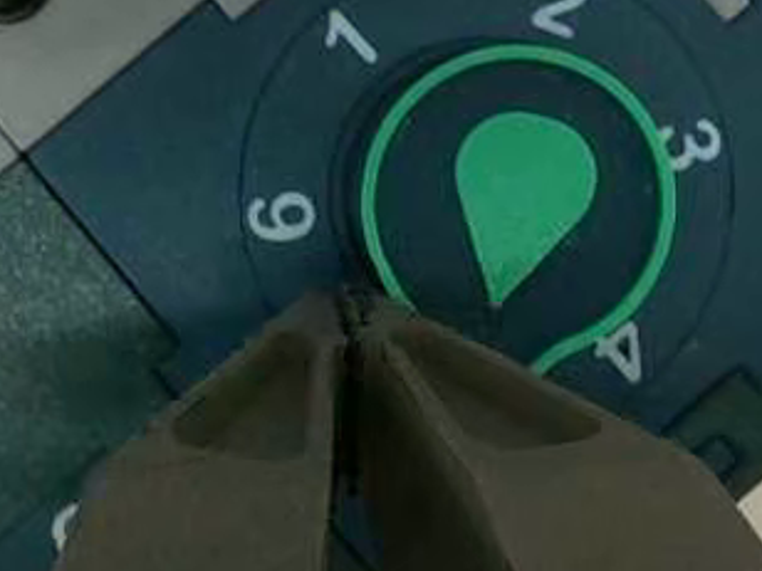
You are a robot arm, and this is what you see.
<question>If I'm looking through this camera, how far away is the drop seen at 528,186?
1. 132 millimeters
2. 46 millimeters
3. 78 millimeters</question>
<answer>1</answer>
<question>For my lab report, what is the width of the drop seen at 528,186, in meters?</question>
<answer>0.017 meters.</answer>
